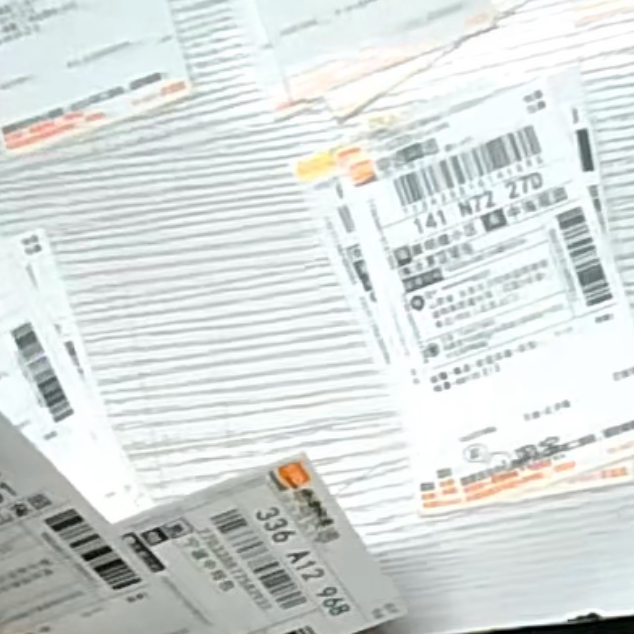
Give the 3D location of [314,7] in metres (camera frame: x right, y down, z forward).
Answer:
(0.000, -0.106, 0.328)

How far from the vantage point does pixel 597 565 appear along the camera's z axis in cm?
30.4

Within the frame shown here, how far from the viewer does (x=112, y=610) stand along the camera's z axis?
0.247 metres

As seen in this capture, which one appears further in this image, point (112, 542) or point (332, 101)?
point (332, 101)

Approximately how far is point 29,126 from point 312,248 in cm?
11.6

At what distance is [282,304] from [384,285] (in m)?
0.037

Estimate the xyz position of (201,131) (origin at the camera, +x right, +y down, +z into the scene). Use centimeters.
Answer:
(-4.1, -6.5, 33.6)

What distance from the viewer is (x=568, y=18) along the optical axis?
0.314 metres

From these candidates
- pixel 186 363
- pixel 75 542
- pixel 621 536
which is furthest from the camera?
pixel 186 363

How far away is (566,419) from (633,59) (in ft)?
0.402

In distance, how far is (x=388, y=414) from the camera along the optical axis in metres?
0.317

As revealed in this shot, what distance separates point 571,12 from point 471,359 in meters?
0.121

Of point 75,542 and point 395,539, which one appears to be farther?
point 395,539

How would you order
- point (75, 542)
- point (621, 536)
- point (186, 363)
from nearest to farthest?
point (75, 542), point (621, 536), point (186, 363)

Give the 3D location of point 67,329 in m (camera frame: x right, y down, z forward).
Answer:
(-0.092, 0.005, 0.341)

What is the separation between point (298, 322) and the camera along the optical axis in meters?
0.326

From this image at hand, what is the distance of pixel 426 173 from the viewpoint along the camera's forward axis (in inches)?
12.58

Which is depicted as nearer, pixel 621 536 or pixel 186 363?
pixel 621 536

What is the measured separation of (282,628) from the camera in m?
0.260

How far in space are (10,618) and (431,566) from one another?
14.4 centimetres

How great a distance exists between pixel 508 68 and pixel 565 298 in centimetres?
8.0

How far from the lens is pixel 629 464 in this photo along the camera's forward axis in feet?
0.992

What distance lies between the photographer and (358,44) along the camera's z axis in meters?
0.325
